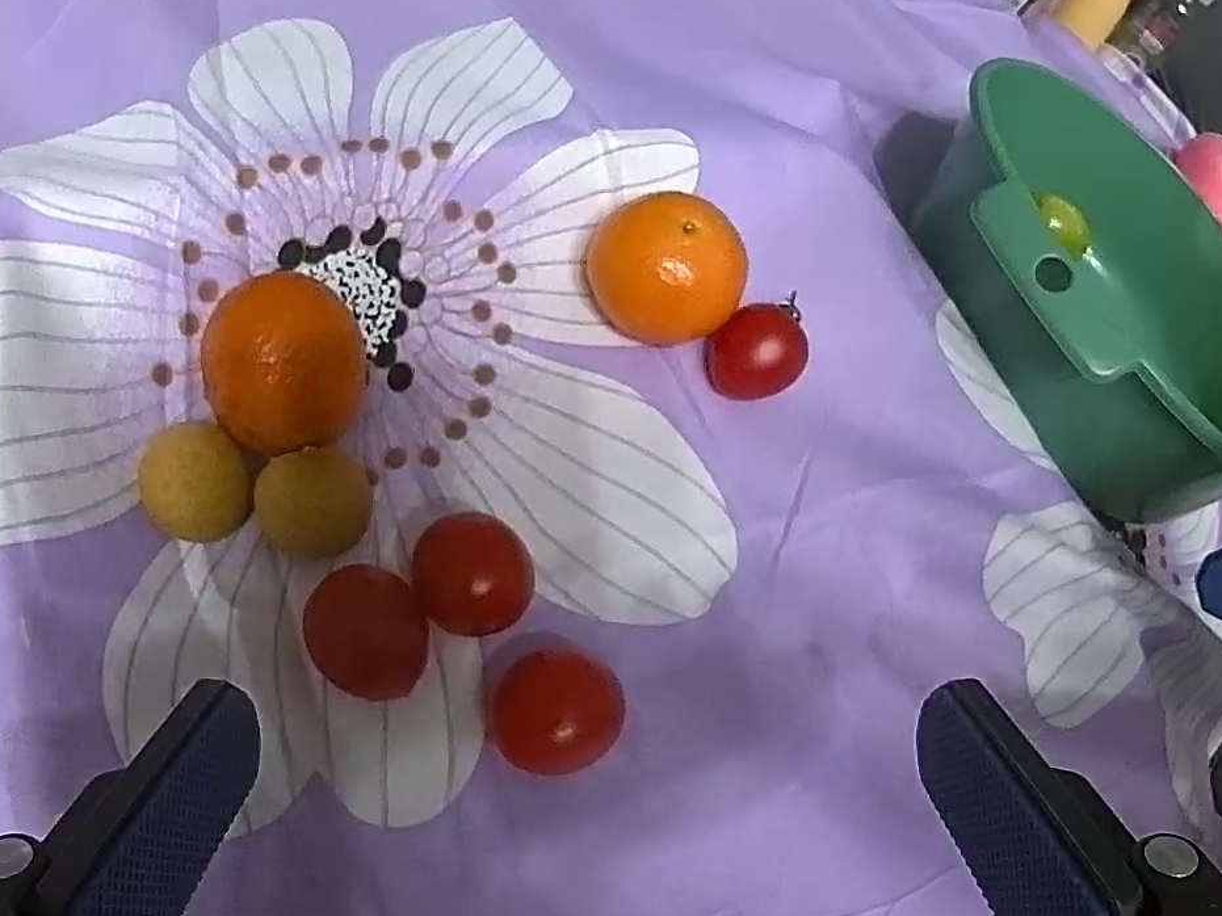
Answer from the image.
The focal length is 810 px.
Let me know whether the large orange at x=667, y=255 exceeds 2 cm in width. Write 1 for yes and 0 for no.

1

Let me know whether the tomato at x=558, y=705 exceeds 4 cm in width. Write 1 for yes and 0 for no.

0

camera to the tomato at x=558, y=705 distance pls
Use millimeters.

165 mm.

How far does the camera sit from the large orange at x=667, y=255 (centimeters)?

21.9 cm.

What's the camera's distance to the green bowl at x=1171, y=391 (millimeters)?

197 mm.

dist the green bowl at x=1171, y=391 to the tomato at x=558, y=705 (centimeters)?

19.6 cm.

